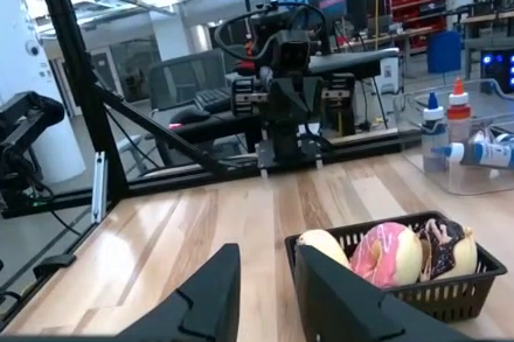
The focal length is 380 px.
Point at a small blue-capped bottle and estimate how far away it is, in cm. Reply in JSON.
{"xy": [433, 113], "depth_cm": 55.8}
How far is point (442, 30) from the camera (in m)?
5.37
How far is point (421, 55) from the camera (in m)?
5.85
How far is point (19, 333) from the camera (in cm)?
42.9
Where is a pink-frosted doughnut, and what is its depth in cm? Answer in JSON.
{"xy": [387, 258], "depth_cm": 31.3}
